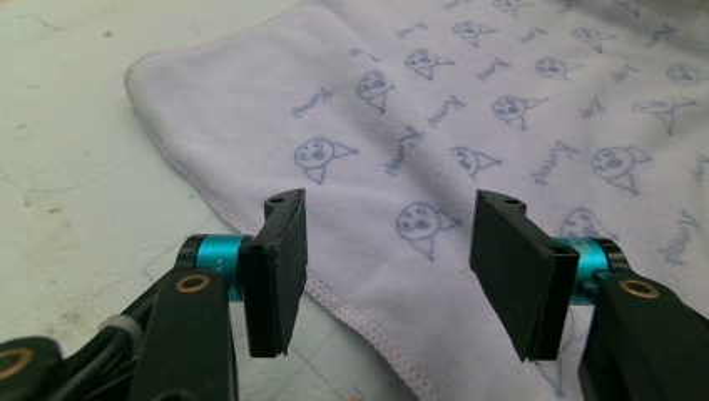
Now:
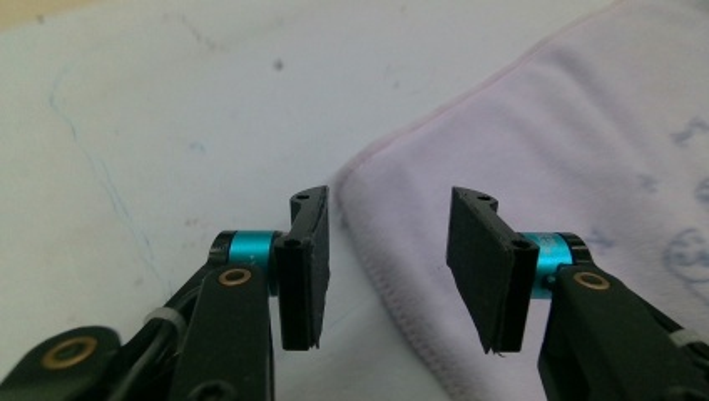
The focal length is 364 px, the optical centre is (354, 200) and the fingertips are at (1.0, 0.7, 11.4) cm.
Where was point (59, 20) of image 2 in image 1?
out of view
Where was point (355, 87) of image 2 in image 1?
[165, 39]
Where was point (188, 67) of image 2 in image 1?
[33, 43]
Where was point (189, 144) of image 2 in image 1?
[28, 85]
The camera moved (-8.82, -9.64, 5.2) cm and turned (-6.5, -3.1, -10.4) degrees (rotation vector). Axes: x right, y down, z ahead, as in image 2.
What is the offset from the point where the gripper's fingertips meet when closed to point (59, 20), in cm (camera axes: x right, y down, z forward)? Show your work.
In image 1: out of view, so can't triangulate
Depth by eye ≈ 18.4 cm
Right of the camera ≈ -15.1 cm
Down from the camera ≈ -9.2 cm
From the fingertips = (right, down, depth) − fingertips = (-15.1, -9.2, 18.4) − (1.0, 0.7, 11.4) = (-16.1, -9.9, 7.0) cm
Between the fingers? no
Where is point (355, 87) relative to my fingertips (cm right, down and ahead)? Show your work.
In image 1: (165, 39)
Lens distortion: small
Corrected for the turn = (165, 39) rotated by (6.5, 3.1, 10.4) degrees = (215, -40)
Parallax in x = 215 − 355 = -140 px
Pixels from centre = 215 − 354 = -139 px
Depth = (focal length × move right − pixels from centre × move ahead) ÷ parallax = (364 × (-8.82) − (-139) × 5.2) ÷ (-140) = (-3210.48 − (-722.8)) ÷ (-140) = -2487.68 ÷ (-140) = 17.8 cm
Right of the camera = (x − centre x) × depth ÷ focal length = (355 − 354) × 17.8 ÷ 364 = 0.0 cm
Down from the camera = (y − centre y) × depth ÷ focal length = (87 − 200) × 17.8 ÷ 364 = -5.5 cm
From the fingertips = (right, down, depth) − fingertips = (0.0, -5.5, 17.8) − (1.0, 0.7, 11.4) = (-1.0, -6.2, 6.4) cm
Between the fingers? no
